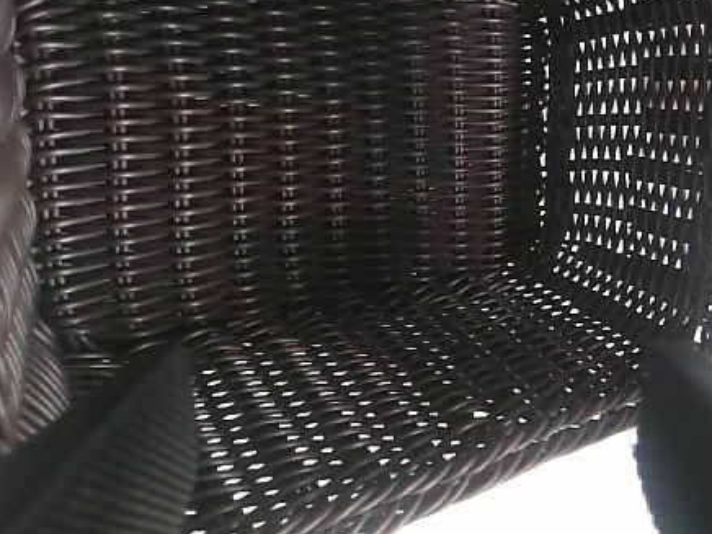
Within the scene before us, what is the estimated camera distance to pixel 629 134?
353 millimetres

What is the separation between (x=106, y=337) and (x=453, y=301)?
141 millimetres

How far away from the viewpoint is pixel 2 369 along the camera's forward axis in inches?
7.01

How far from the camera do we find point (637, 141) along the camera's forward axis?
13.77 inches

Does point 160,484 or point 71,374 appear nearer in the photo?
point 160,484

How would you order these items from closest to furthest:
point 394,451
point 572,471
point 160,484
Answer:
point 160,484, point 394,451, point 572,471

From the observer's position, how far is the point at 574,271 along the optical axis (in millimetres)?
387

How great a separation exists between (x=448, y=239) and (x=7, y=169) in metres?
0.22

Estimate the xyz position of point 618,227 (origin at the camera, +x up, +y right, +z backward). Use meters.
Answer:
(0.017, 0.117, -0.369)

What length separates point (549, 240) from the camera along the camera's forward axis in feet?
1.32

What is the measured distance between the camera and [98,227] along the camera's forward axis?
288 mm

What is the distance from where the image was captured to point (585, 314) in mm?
364

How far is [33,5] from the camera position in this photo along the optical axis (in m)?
0.26

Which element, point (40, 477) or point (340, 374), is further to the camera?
point (340, 374)

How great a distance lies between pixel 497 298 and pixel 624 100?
0.334 ft

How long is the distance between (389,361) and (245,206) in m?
0.08

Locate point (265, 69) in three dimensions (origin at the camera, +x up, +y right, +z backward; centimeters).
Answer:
(7.2, -3.3, -30.8)

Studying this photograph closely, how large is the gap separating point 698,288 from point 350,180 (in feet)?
0.49

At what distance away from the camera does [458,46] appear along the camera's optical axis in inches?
13.86

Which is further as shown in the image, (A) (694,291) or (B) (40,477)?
(A) (694,291)

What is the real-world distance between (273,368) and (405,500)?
0.238 feet

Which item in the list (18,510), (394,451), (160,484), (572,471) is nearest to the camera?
(18,510)

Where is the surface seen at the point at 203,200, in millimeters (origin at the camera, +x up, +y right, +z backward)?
(24, -54, -307)
